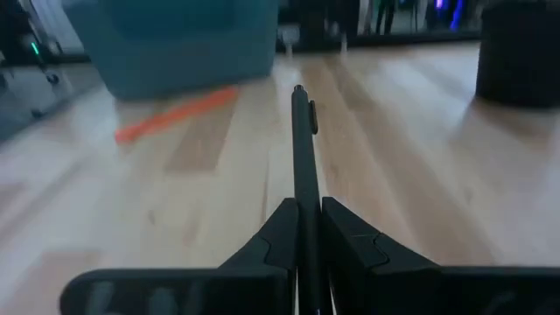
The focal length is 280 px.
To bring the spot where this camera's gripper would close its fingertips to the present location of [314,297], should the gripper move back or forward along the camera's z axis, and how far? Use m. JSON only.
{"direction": "back", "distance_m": 0.030}

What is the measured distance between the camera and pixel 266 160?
24.4 centimetres

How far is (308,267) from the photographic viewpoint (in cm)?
8.6

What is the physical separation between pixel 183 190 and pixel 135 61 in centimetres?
21.8

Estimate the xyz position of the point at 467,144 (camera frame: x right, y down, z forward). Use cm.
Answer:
(16.4, -1.2, 24.8)

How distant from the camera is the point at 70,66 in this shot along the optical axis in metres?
0.561

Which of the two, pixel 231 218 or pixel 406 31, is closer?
pixel 231 218

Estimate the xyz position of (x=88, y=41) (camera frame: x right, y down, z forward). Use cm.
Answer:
(-22.2, -13.6, 32.5)

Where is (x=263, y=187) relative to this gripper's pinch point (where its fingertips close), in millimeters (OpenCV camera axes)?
(-23, 3, 104)

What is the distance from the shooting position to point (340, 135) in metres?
0.275

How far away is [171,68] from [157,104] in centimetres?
5.0

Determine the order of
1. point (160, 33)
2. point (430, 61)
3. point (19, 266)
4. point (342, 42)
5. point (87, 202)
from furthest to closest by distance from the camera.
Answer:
point (342, 42) → point (430, 61) → point (160, 33) → point (87, 202) → point (19, 266)

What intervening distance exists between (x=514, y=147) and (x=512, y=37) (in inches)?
4.50

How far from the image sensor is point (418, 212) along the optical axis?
0.183m

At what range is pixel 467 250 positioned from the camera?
157mm

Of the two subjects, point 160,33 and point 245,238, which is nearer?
point 245,238

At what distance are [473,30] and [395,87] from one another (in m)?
0.347

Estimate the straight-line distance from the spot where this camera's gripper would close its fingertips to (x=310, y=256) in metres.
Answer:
0.025

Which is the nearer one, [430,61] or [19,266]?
[19,266]

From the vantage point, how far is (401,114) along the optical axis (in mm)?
308

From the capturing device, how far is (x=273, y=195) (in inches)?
8.07

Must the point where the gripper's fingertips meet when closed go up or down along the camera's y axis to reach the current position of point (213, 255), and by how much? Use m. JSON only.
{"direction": "down", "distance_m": 0.037}

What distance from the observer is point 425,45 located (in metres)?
0.558

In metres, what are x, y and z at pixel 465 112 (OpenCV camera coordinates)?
(0.198, -0.050, 0.303)

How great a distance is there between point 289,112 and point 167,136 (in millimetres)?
134

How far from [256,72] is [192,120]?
0.150m

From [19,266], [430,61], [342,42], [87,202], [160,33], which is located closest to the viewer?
[19,266]
